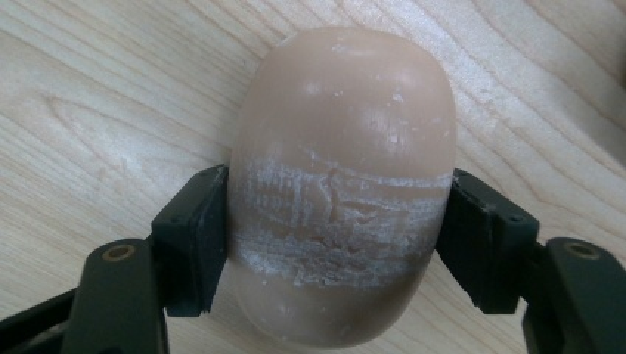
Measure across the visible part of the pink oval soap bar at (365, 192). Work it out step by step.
Physical span ≈ 5.1 cm
Edges: (231, 165), (444, 209)
Span in pixels = sqrt((444 - 231)^2 + (209 - 165)^2) = 217 px
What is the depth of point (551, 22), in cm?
8.5
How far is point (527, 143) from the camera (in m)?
0.096
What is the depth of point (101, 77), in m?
0.090
